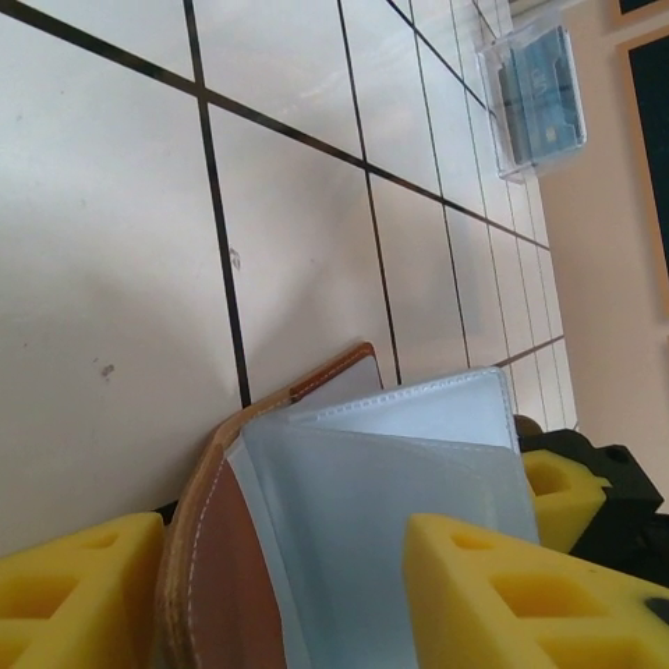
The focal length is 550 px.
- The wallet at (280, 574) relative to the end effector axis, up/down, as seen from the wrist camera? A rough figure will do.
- Down by 3 cm.
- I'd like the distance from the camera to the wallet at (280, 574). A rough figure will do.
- 12 cm.
